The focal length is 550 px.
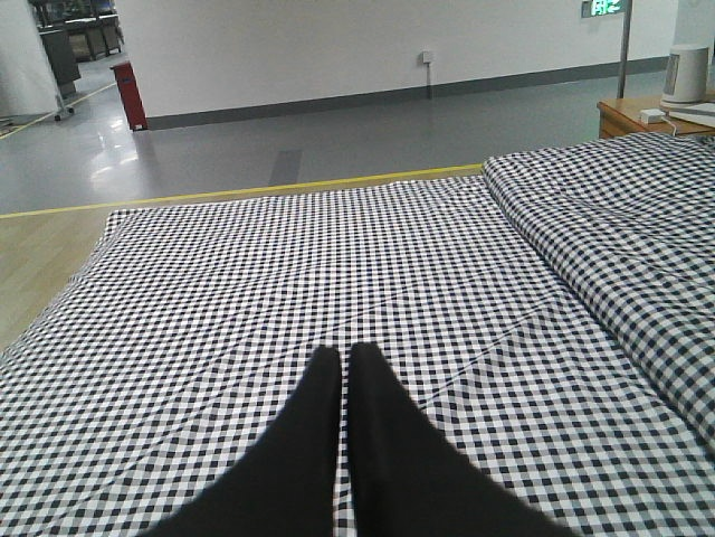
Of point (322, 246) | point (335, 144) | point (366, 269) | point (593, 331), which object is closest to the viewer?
point (593, 331)

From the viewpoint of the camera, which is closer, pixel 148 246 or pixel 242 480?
pixel 242 480

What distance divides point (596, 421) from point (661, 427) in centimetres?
7.0

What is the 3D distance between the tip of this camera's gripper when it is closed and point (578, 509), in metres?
0.571

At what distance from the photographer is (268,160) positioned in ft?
11.958

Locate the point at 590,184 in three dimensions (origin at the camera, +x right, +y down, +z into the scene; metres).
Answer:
(0.524, -0.134, 1.193)

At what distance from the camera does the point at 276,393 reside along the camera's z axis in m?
0.798

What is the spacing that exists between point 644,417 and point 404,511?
72.3 cm

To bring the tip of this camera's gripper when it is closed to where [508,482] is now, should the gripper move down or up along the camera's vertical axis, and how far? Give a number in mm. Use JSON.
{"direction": "down", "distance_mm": 232}

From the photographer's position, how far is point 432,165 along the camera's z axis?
315.3cm

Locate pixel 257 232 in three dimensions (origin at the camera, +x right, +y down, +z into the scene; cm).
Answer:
(-21.4, -3.5, 133.5)

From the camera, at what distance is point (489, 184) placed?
4.497 ft

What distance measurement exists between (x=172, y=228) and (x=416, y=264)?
68.2 centimetres

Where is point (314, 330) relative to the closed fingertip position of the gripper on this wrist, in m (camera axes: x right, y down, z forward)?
(-0.053, 0.111, 0.806)

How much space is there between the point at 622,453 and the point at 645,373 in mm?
140

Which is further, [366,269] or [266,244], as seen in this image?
[266,244]

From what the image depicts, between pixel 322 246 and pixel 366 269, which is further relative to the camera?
pixel 322 246

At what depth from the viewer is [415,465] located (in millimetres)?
73

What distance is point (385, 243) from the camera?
119.1 centimetres

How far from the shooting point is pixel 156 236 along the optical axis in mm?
1392

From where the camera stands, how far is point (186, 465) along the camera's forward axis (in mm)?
698

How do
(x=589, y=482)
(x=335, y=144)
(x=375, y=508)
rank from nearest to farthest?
1. (x=375, y=508)
2. (x=589, y=482)
3. (x=335, y=144)

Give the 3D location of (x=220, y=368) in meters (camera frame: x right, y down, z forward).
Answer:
(-0.196, 0.191, 0.867)

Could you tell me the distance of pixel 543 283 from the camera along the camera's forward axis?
96.1 cm

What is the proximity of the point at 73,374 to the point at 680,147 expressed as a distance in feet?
4.293

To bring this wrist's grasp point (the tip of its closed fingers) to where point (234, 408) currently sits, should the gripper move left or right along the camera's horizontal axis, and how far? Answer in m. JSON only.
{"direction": "left", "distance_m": 0.157}

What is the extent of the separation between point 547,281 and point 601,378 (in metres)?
0.257
